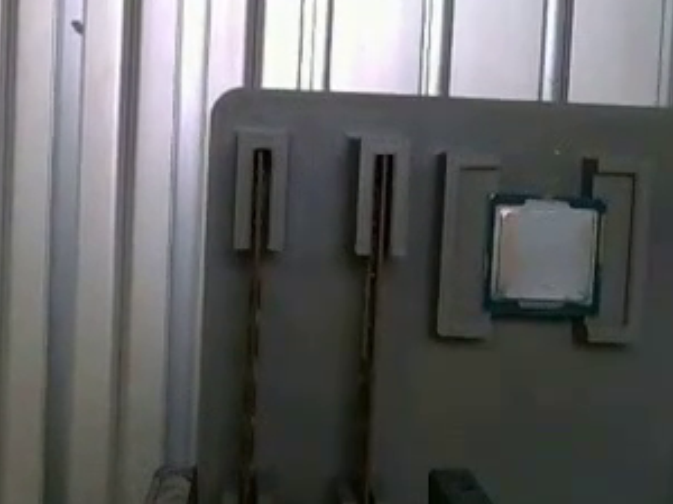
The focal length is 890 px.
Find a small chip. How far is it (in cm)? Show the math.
Pixel: (541, 236)
Edge pixels: (542, 314), (546, 197)
Size in pixels = √((546 − 542)² + (314 − 197)²) = 117 px
Actual size ≈ 3.6 cm
Distance from the camera = focal length × actual size ÷ size in pixels = 890 × 3.6 ÷ 117 = 27.4 cm
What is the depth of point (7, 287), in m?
0.29
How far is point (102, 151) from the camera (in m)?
0.29
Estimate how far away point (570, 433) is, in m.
0.29
